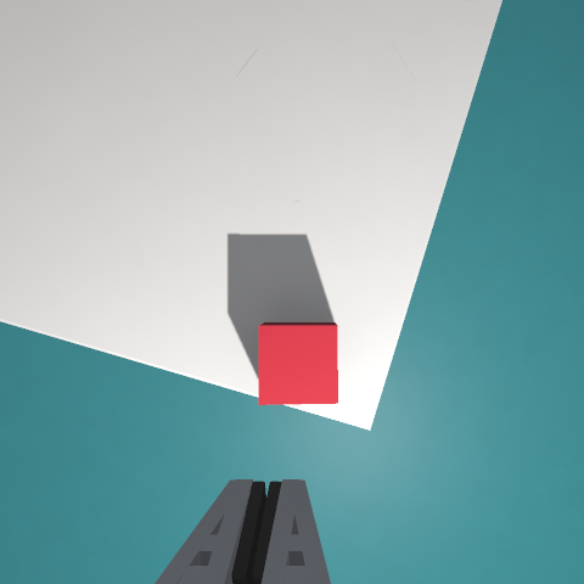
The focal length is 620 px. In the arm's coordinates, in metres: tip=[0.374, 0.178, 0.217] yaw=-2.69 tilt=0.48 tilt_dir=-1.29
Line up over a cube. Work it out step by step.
Cube: at (298, 363)
Where the gripper would land: (297, 363)
Offset right in the picture ≈ 0.001 m
Offset up in the picture ≈ 0.000 m
Picture right, in the arm's axes = (cos(yaw), sin(yaw)) = (cos(-2.69), sin(-2.69)) = (-0.900, -0.436)
Picture up, in the arm's axes = (-sin(yaw), cos(yaw)) = (0.436, -0.900)
Move = offset right * picture right + offset up * picture up = 0.001 * (-0.900, -0.436) + 0.000 * (0.436, -0.900) = (-0.001, 0.000) m
Target = tip + move = (0.374, 0.178) + (-0.001, 0.000) = (0.373, 0.178) m
Distance to move = sqrt((-0.001)^2 + 0.000^2) = 0.001 m
Lined up already (within 0.02 m)? 0.001 < 0.02, so yes
